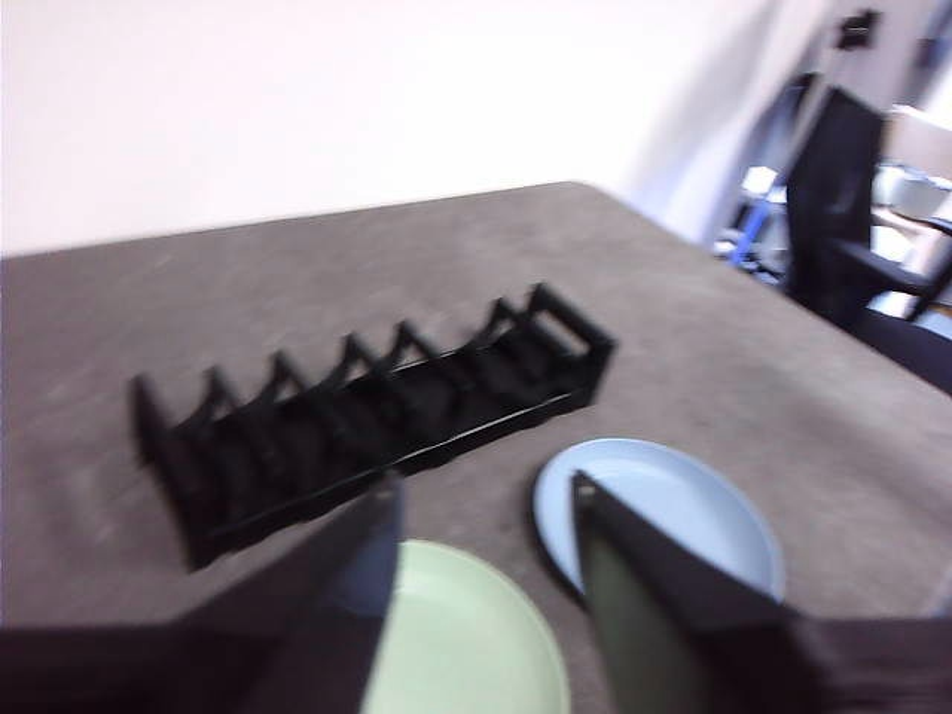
Left/right offset of the green plate at (467, 646) with respect to the end effector?

Left: 13 mm

fingertips to the green plate at (467, 646), forward component along the approach axis only?

235 mm

camera view, up or down, to get the fingers pointed at the green plate at (467, 646)

Down

